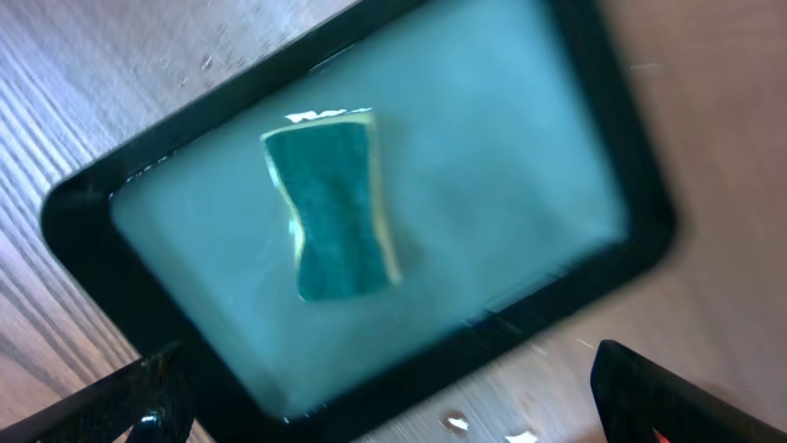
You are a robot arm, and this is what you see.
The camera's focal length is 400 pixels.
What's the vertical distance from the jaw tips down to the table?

134 millimetres.

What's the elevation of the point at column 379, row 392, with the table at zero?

0 millimetres.

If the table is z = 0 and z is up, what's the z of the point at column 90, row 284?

33 millimetres.

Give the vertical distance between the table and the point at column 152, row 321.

19 millimetres.

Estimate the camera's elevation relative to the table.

218 millimetres.

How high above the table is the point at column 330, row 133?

29 millimetres.

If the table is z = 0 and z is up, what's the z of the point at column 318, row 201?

27 millimetres.

